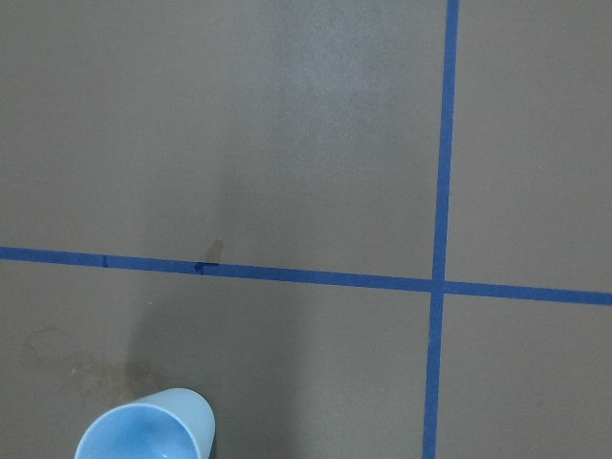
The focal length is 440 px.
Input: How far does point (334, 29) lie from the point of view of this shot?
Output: 36.7 cm
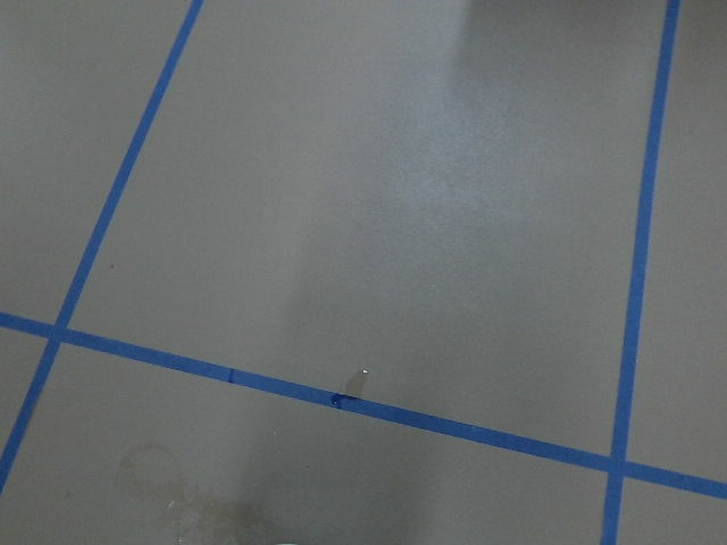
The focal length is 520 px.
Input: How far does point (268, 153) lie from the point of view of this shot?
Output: 41.1 cm
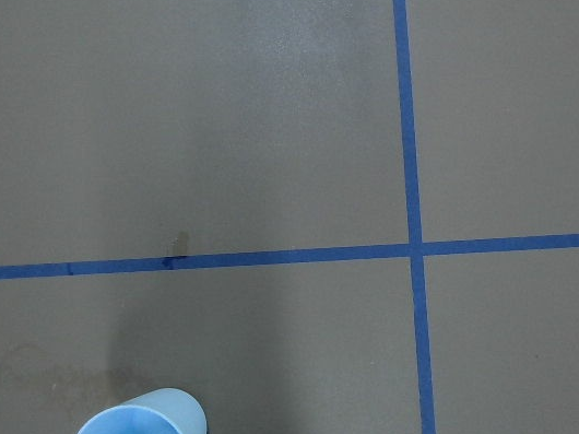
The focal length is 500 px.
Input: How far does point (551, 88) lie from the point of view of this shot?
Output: 37.7 cm
